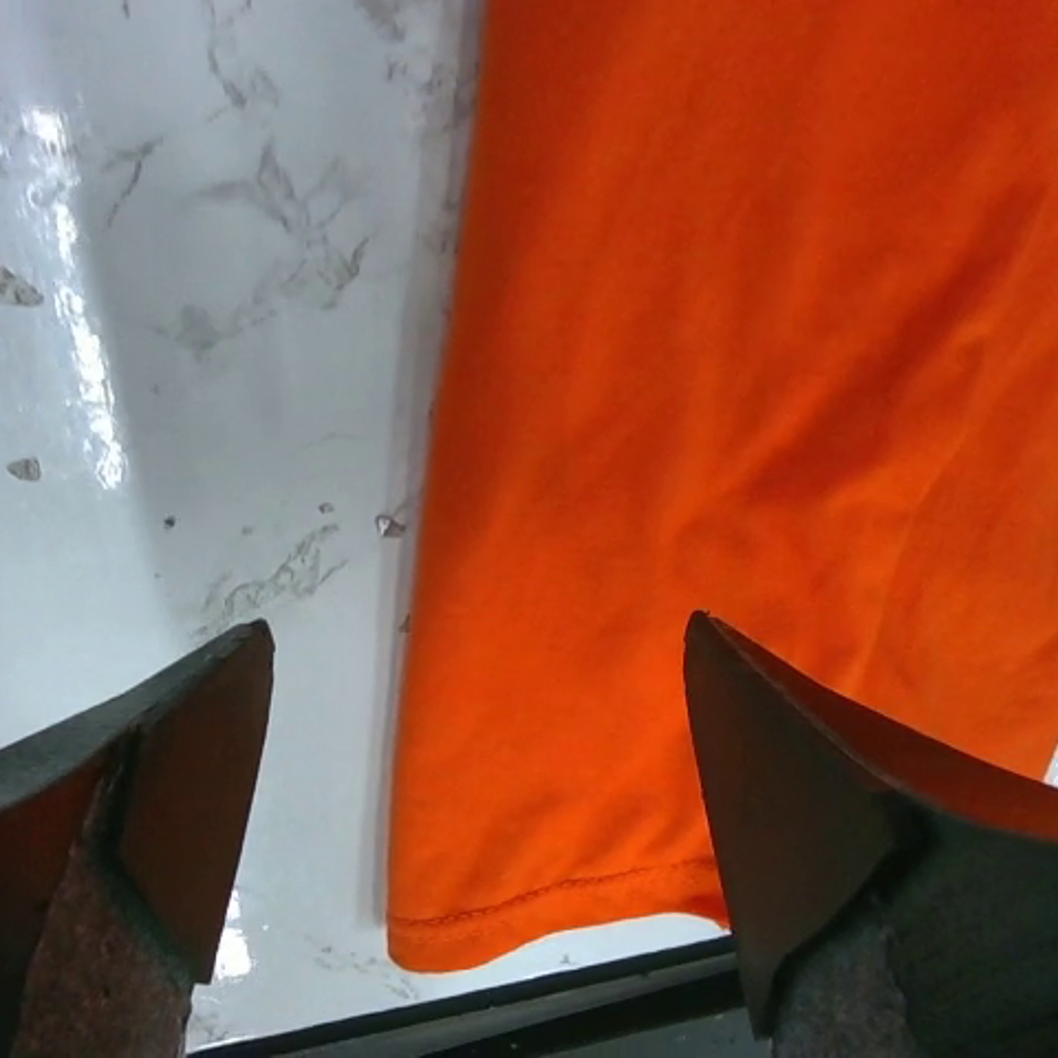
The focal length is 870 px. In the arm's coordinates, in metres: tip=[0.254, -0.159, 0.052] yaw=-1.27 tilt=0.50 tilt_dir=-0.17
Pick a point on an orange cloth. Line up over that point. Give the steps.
Orange cloth: pixel (812, 358)
Where the gripper would land: (433, 548)
Gap right in the image ≈ 0.081 m
Gap up in the image ≈ 0.037 m
Image right, in the arm's axes = (cos(yaw), sin(yaw)) = (cos(-1.27), sin(-1.27)) = (0.296, -0.955)
Image up, in the arm's axes = (-sin(yaw), cos(yaw)) = (0.955, 0.296)
Move = gap right × image right + gap up × image up = 0.081 × (0.296, -0.955) + 0.037 × (0.955, 0.296) = (0.059, -0.066) m
Target = tip + move = (0.254, -0.159) + (0.059, -0.066) = (0.313, -0.225) m
Distance to move = √(0.059² + (-0.066)²) = 0.089 m
Lined up before the move (within 0.02 m)? 0.089 ≥ 0.02, so no
